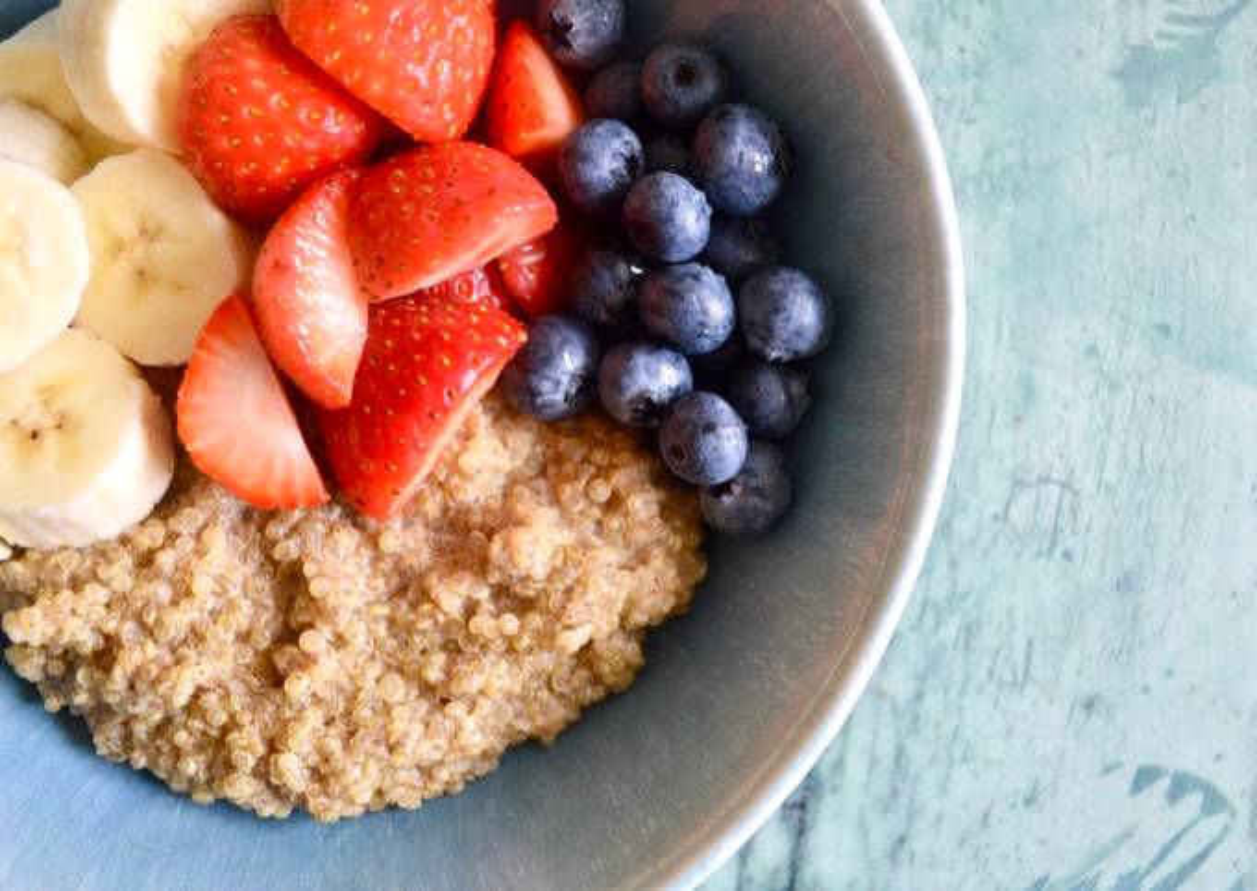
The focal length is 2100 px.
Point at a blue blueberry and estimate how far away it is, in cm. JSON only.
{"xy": [742, 159], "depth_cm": 29.2}
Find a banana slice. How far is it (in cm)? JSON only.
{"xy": [156, 256], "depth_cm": 29.9}
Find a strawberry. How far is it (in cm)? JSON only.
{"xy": [313, 292], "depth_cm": 28.9}
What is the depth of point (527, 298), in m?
0.303
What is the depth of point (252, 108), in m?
0.286
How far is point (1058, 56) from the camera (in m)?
0.338
